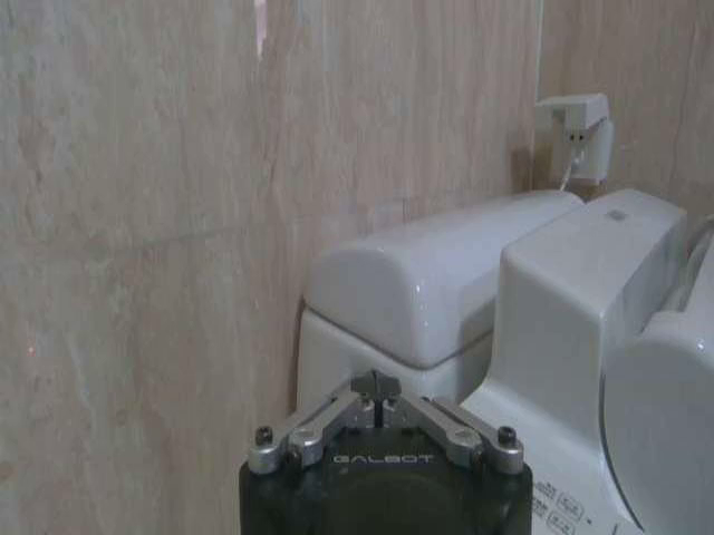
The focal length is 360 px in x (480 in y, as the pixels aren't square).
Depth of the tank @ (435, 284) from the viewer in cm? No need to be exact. 28 cm
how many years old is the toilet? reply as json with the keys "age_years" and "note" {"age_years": null, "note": "can't tell the toilet's age from a photo"}
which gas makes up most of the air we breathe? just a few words nitrogen, about 78%
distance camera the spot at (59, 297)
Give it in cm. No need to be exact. 24 cm
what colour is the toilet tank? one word white
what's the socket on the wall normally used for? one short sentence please it's used to plug in electrical devices so they get power.
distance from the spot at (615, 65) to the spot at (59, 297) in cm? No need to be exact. 88 cm
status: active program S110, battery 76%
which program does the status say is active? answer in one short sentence the active program is S110.
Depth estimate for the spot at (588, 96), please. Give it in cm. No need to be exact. 66 cm
